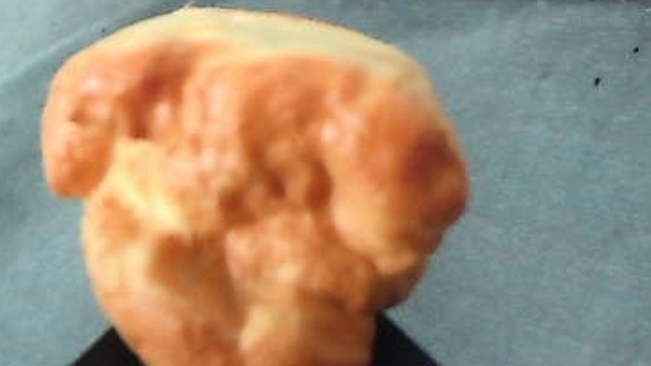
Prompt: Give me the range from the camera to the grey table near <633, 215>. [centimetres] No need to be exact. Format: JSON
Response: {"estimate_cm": 34}

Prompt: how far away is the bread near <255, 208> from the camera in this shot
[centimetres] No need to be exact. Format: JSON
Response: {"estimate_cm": 8}

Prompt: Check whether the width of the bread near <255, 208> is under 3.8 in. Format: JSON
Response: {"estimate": true}

